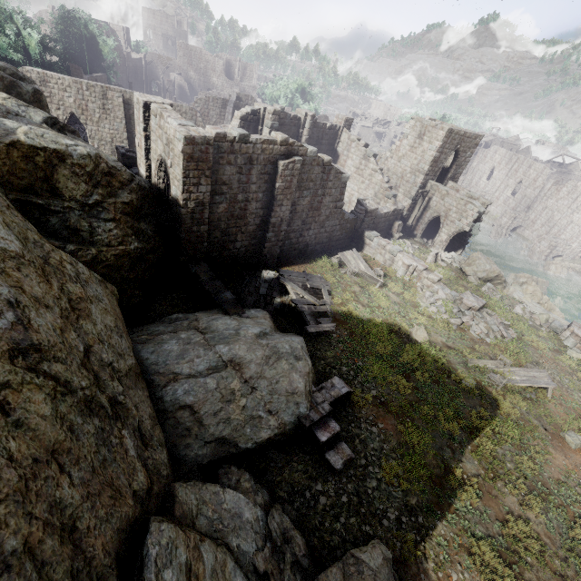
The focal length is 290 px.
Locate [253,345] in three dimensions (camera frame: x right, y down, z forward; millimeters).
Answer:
(-1329, 1985, 10500)

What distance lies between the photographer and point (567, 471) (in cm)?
1082

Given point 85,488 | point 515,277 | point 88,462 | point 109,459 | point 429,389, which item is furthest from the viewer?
point 515,277

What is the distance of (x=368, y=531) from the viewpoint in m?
8.05

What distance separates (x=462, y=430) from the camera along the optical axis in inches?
449

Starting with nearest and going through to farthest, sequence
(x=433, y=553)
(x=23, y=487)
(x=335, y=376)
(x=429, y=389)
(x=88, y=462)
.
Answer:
1. (x=23, y=487)
2. (x=88, y=462)
3. (x=433, y=553)
4. (x=335, y=376)
5. (x=429, y=389)

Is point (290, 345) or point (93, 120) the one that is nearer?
point (290, 345)

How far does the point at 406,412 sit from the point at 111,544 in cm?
1031

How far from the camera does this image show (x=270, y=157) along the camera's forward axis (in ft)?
47.3

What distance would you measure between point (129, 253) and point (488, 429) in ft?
50.7

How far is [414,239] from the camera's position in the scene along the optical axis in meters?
30.2

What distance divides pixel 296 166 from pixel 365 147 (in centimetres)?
1521

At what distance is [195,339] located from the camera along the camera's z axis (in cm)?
1050

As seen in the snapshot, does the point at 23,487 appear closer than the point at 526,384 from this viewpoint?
Yes

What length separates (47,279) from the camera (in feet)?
21.7

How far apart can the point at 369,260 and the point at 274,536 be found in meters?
19.0

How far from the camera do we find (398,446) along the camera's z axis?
10336mm

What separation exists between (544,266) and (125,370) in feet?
162

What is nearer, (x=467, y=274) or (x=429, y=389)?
(x=429, y=389)

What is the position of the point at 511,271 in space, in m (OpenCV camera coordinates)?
(27.58, -2.32, 36.25)

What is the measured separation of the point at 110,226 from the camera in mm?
10211

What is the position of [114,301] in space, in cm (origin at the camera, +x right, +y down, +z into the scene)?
(-558, 36, 923)

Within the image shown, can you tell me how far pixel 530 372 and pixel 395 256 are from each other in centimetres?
1057
